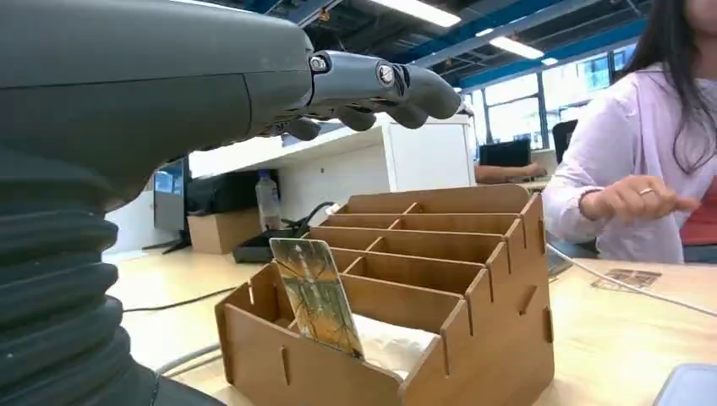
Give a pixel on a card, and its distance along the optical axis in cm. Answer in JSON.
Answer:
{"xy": [318, 296], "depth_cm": 17.7}

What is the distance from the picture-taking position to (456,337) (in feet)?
0.535

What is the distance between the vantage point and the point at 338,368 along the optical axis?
6.90 inches

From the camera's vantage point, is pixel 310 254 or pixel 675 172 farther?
pixel 675 172

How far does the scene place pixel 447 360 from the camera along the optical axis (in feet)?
0.520

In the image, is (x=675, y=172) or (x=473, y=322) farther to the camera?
(x=675, y=172)

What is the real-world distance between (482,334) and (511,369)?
0.042 m

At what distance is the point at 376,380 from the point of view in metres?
0.154

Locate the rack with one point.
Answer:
(473,280)

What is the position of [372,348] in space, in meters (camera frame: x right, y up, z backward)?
(0.004, -0.074, -0.187)

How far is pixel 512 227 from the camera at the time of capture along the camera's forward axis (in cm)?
20.4

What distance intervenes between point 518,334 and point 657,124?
601 mm

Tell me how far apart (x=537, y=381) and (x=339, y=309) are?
14.5cm

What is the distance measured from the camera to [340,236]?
292mm

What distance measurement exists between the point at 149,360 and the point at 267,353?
213 mm

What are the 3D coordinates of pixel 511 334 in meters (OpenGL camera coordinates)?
(0.082, -0.072, -0.200)

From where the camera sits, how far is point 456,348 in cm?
16.3

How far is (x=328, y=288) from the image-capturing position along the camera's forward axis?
16.9 centimetres
